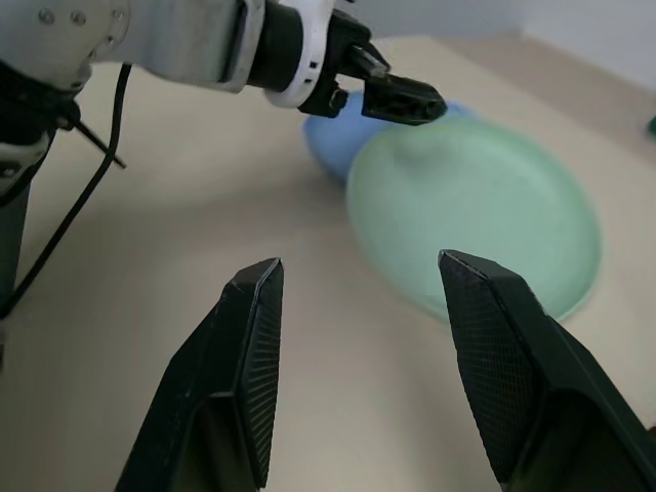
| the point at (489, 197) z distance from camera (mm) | 335 |
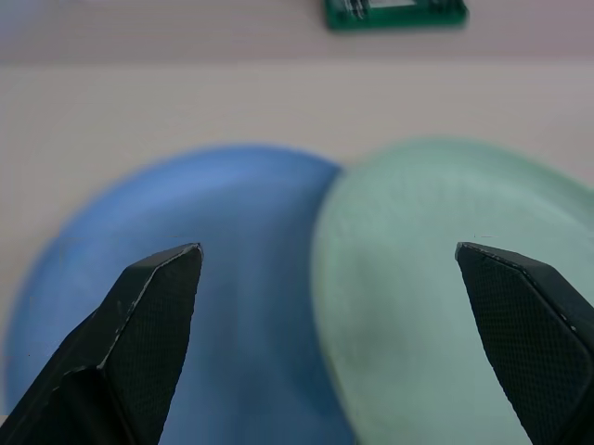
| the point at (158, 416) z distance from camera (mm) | 70 |
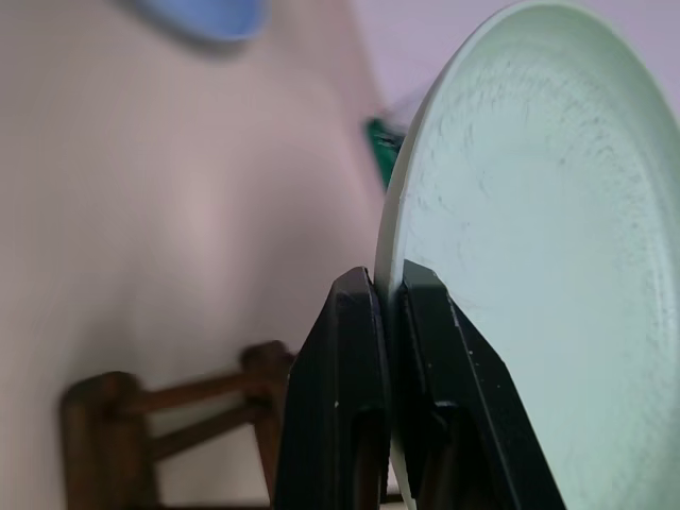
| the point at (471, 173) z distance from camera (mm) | 128 |
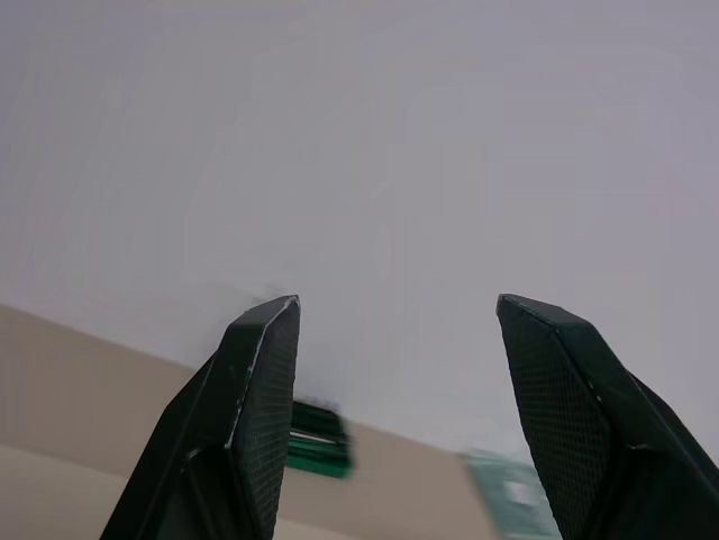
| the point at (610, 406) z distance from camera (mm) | 61 |
